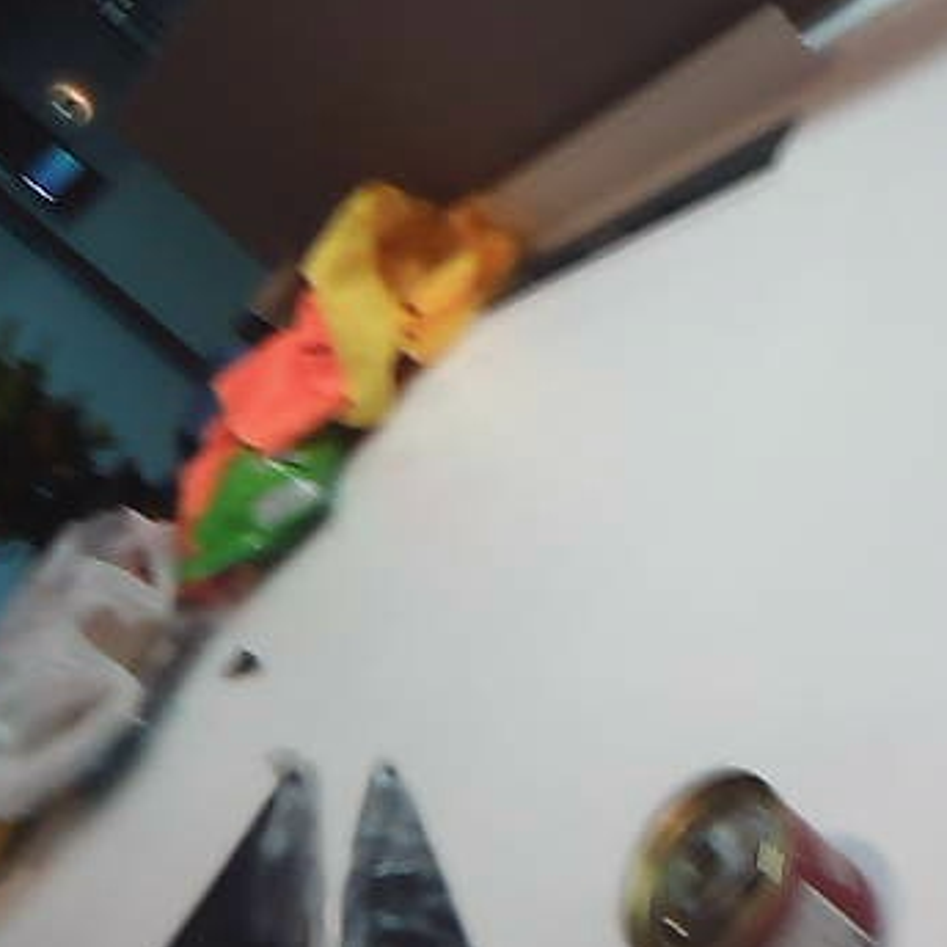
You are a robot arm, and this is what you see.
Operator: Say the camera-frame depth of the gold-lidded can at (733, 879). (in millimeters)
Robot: 307 mm
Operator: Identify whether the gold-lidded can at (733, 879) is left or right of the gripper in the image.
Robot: Right
